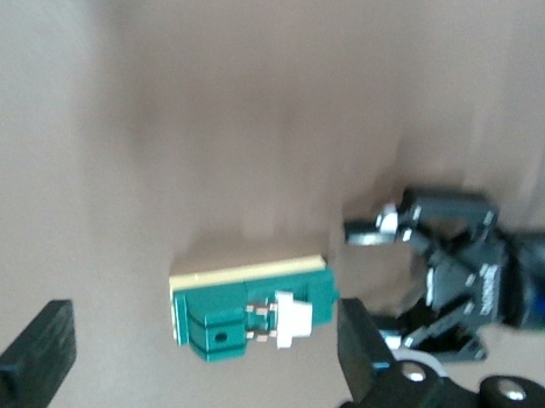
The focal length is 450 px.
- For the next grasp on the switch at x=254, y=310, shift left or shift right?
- Hmm, right.
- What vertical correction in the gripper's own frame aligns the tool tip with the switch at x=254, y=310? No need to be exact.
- You'd move 0.07 m down.
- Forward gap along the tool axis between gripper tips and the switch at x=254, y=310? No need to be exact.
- The switch at x=254, y=310 is 0.14 m ahead.
